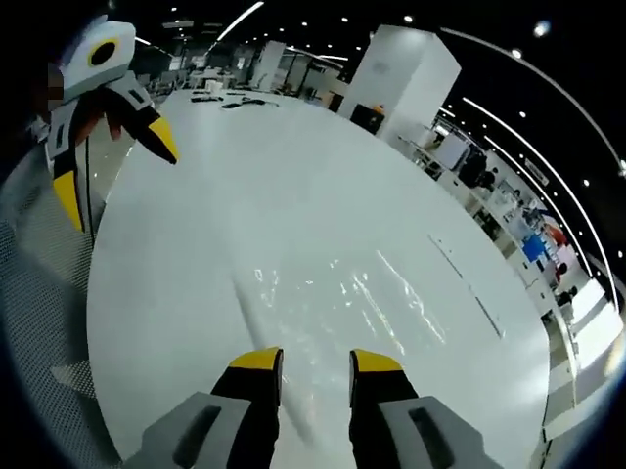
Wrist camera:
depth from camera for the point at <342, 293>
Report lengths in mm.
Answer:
About 234 mm.
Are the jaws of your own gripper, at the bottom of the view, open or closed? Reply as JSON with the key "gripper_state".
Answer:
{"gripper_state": "open"}
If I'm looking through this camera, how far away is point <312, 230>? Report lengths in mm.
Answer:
Approximately 292 mm.
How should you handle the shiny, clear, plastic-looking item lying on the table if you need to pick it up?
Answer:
Pinch a raised fold or edge gently and lift slowly, since it looks thin and lies nearly flat.
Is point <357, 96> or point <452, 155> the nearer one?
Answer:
Point <452, 155>, I think.
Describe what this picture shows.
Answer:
A wide-angle view shows your open, yellow-tipped gripper over a large white table with a shiny, clear, plastic-looking item on it, another similar gripper at the left, and a cluttered indoor workspace with a dark ceiling and bright lights behind.
